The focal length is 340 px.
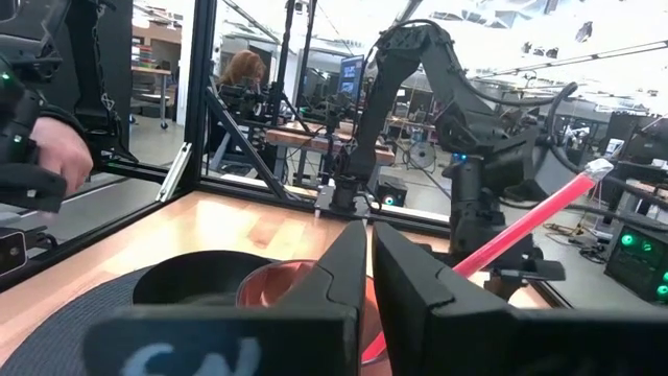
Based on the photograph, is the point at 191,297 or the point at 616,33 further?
the point at 616,33

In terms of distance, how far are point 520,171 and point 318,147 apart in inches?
62.06

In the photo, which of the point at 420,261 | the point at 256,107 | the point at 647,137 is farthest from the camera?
the point at 647,137

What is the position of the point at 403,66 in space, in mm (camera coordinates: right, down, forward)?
(128, -215, 607)

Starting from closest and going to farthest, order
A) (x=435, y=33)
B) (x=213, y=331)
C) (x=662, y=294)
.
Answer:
(x=213, y=331) → (x=435, y=33) → (x=662, y=294)

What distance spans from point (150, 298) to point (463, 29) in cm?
508.6

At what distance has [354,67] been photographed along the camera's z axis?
3120mm

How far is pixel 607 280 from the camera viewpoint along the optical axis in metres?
2.866

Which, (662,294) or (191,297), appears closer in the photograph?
(191,297)

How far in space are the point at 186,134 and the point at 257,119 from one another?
1.474 metres

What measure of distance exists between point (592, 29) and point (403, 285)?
552.9 centimetres

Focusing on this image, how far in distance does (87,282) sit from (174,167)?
1.199ft

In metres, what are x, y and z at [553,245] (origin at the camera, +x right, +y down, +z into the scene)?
(2.301, 0.627, 3.474)

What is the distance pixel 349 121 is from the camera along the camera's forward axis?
235.1 cm

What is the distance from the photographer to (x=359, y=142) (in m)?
0.720

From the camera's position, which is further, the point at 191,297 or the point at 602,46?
the point at 602,46

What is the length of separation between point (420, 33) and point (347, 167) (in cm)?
31.0

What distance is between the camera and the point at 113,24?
2675 millimetres

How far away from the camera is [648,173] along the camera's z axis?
308.2cm

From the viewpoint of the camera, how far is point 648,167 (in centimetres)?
308.1

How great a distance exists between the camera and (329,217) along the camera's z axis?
2.623 feet

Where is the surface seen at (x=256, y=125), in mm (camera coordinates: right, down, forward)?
(-476, -373, 2108)

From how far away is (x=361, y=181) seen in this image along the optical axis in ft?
2.524
